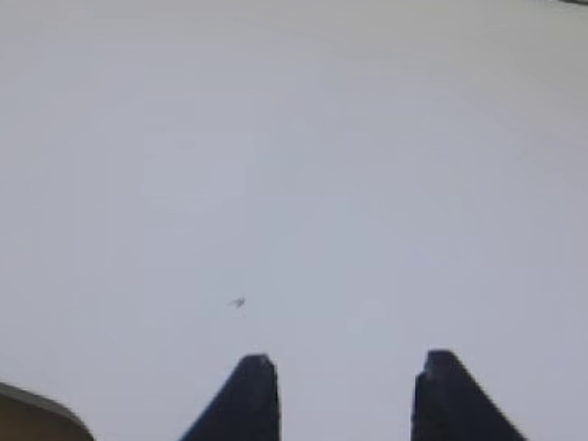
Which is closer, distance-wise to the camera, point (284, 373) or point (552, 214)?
point (284, 373)

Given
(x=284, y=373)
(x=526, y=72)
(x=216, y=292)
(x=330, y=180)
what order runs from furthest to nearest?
(x=526, y=72), (x=330, y=180), (x=216, y=292), (x=284, y=373)

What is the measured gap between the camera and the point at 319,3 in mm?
515

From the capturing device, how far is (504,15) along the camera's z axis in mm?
499

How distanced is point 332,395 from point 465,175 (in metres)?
0.147

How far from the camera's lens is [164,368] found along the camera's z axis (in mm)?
360

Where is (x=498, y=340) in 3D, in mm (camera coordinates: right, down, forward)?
(95, 56, 357)

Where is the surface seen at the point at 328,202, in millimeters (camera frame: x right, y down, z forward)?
(19, -10, 412)

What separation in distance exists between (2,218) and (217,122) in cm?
12.5

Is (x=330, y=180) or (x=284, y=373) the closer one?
(x=284, y=373)

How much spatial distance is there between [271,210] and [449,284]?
0.101 metres

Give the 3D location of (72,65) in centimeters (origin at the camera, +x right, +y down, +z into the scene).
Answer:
(-13.5, -9.5, 48.9)

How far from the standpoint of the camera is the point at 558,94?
0.453 metres

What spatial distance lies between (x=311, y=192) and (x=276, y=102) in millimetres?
73

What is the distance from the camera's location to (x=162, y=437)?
341 millimetres

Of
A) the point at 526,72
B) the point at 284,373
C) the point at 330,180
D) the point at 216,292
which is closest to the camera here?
the point at 284,373

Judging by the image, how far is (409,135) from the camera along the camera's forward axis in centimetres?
43.8

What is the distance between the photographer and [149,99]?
468mm

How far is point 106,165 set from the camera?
1.437 feet

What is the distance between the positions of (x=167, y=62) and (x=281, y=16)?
0.081m

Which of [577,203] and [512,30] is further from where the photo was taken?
[512,30]

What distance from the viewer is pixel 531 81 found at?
460mm

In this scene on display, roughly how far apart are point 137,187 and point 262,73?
0.109 m
